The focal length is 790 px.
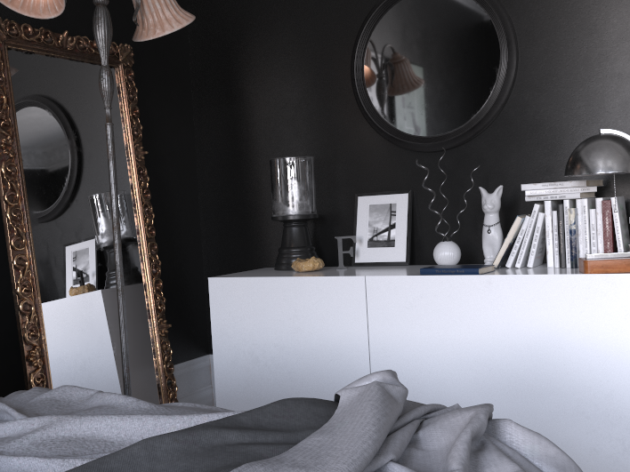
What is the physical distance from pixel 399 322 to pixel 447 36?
60.3 inches

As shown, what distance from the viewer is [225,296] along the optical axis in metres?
4.13

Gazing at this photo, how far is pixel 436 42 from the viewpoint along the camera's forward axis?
414 centimetres

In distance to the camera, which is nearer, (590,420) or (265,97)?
(590,420)

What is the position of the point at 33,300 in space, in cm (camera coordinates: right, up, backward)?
(-131, -30, -366)

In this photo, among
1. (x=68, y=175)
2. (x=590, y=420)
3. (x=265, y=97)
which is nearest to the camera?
(x=590, y=420)

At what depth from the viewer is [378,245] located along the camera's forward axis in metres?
4.31

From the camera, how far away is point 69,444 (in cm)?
183

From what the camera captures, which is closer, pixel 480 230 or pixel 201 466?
pixel 201 466

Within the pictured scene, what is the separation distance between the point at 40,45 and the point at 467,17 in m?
2.14

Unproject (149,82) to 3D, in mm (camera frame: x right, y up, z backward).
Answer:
(-969, 903, -4630)

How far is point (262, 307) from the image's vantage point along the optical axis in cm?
402

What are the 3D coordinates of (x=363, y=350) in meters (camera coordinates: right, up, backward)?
(0.23, -0.55, -3.75)

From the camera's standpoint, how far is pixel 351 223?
447cm

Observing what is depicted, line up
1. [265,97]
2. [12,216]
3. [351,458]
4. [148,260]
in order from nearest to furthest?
[351,458] → [12,216] → [148,260] → [265,97]

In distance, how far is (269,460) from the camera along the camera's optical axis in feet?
5.13

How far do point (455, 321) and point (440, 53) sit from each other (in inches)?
57.8

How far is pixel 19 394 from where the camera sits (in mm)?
2482

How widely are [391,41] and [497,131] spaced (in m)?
0.77

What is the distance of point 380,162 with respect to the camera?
437 cm

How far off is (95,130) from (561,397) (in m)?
2.65

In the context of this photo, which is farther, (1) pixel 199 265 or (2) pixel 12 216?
(1) pixel 199 265

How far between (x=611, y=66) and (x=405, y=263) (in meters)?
1.40
